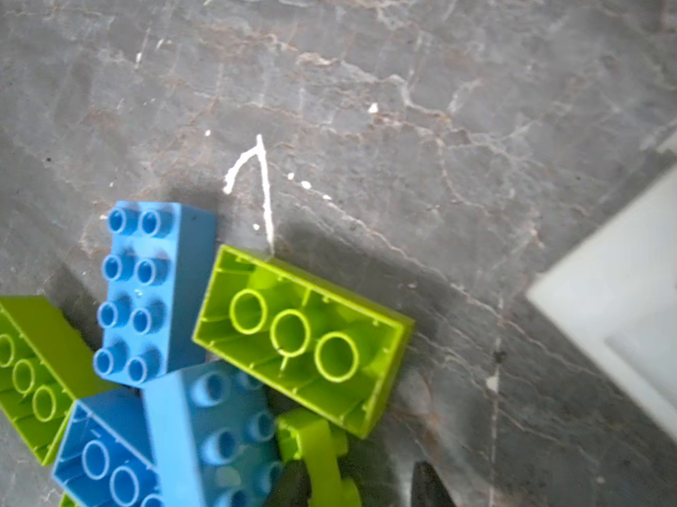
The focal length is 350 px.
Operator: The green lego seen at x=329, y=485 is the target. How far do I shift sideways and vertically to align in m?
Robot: 0.009 left; 0.012 down
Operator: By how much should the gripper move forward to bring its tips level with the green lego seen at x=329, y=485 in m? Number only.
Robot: 0.006
